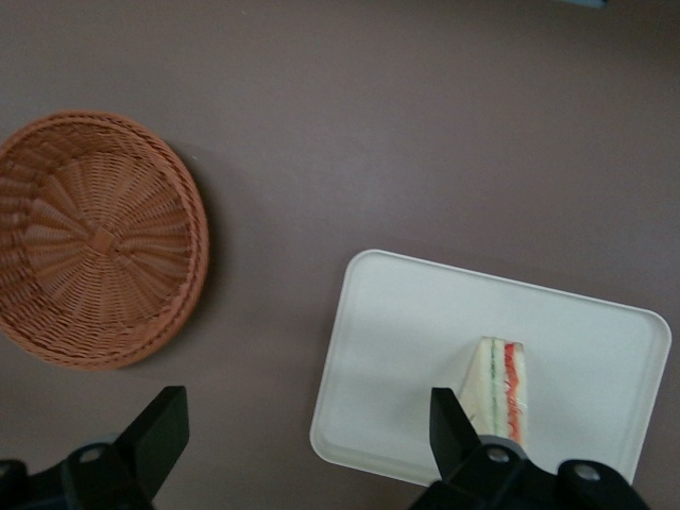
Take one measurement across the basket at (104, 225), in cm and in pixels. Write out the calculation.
Physical size ≈ 28.6 cm
Edges: (104, 113), (104, 369)
Size in the image = 369 - 113 = 256 px
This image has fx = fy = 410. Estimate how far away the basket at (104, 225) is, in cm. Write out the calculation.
Depth = focal length · physical size / size in the image = 410 · 28.6 / 256 = 45.8 cm
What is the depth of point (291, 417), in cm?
50.9
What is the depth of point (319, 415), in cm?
50.3
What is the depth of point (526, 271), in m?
0.480
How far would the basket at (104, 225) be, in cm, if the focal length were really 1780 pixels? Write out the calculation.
Depth = focal length · physical size / size in the image = 1780 · 28.6 / 256 = 198.9 cm
